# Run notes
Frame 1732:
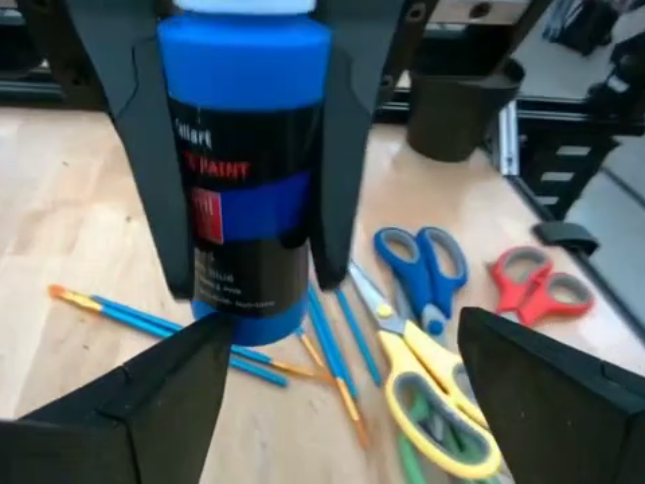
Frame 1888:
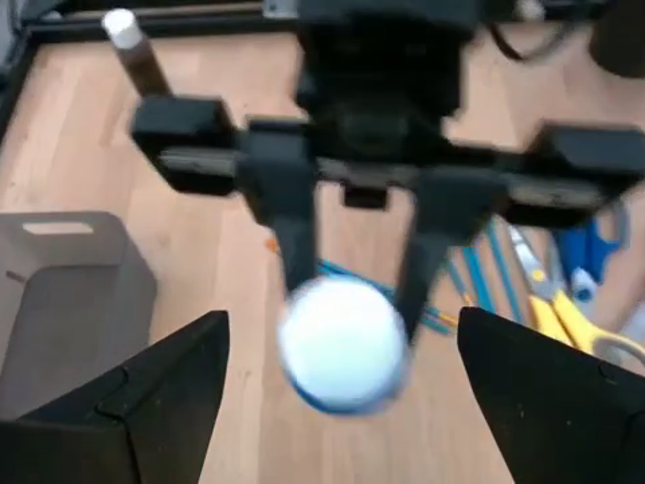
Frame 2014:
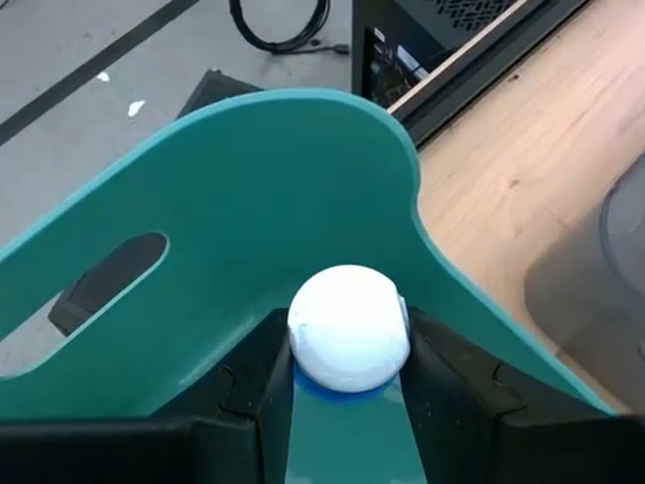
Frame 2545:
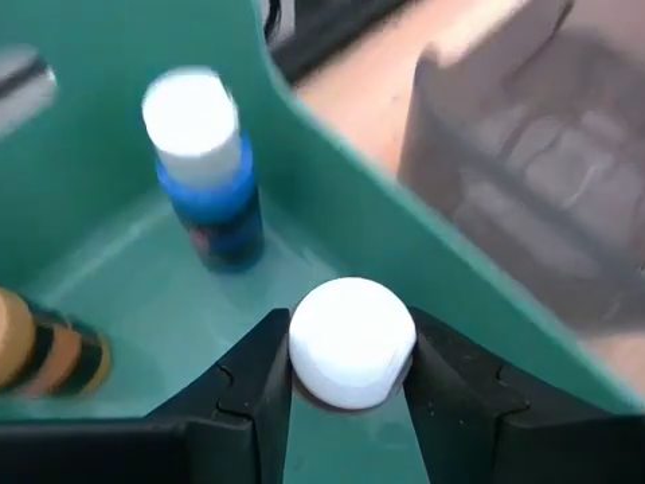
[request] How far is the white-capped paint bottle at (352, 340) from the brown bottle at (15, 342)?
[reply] 10.9 cm
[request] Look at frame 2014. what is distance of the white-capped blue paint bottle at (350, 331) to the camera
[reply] 8.9 cm
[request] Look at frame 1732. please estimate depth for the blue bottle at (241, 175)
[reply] 8.8 cm
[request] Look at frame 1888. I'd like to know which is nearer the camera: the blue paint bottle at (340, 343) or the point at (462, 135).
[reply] the blue paint bottle at (340, 343)
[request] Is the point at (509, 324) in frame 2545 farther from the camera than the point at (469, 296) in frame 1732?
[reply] no
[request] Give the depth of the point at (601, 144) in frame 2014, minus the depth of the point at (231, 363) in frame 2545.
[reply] 15.7 cm
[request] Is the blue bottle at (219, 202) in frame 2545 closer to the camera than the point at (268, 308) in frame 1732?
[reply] no
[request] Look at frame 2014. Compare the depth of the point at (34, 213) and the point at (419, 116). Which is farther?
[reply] the point at (34, 213)
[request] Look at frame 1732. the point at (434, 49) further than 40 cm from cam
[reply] no
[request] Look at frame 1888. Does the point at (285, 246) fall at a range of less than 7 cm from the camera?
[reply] no
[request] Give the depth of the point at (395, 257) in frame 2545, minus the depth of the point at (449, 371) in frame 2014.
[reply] 9.6 cm
